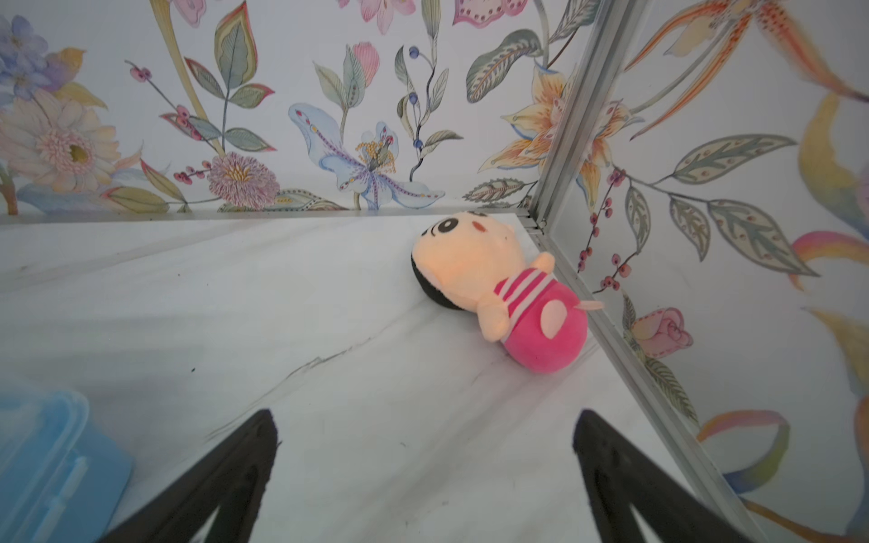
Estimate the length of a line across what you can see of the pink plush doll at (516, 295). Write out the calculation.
Real size ≈ 16.8 cm
Edges: (425, 231), (584, 343)
Apparent size = √((584 − 425)² + (343 − 231)²) = 194 px
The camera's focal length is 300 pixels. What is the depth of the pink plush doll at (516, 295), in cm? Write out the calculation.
Distance = focal length × real size ÷ apparent size = 300 × 16.8 ÷ 194 = 26.0 cm
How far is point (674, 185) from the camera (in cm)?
32.0
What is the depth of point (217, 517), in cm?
7.8
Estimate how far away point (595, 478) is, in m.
0.09
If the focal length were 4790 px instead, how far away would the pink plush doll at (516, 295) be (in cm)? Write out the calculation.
Distance = focal length × real size ÷ apparent size = 4790 × 16.8 ÷ 194 = 414.8 cm
